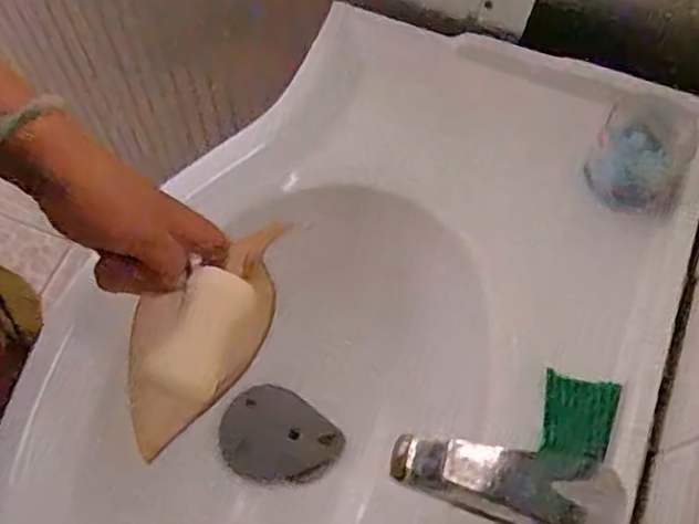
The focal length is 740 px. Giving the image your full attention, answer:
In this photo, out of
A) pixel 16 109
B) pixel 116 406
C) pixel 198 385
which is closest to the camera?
pixel 16 109

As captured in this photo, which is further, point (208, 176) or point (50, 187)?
point (208, 176)

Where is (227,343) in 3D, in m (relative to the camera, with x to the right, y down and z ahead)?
(-0.084, 0.056, 0.511)

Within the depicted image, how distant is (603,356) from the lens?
2.213 ft

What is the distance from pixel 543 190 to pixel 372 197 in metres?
0.162

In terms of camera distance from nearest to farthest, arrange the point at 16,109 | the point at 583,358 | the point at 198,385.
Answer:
the point at 16,109 → the point at 198,385 → the point at 583,358

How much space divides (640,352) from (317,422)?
0.307m

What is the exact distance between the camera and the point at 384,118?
727 millimetres

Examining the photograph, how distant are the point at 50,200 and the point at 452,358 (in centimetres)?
40.6

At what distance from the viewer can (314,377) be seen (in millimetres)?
739

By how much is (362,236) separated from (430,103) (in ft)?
0.476

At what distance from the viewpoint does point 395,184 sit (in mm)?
722

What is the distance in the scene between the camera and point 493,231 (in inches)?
27.96

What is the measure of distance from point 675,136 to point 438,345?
0.284 metres

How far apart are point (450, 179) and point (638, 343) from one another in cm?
22.7

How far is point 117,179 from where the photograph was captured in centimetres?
46.4

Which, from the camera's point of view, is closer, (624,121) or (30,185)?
(30,185)

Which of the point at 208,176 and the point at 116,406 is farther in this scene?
the point at 208,176

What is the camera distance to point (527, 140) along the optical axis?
696 millimetres

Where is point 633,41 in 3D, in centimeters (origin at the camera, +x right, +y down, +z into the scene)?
(27.1, -21.1, 71.2)

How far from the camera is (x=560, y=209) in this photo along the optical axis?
0.692 m

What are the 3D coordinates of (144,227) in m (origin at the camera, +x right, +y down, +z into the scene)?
(-0.130, -0.022, 0.472)

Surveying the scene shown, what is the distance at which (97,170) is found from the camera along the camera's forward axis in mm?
458
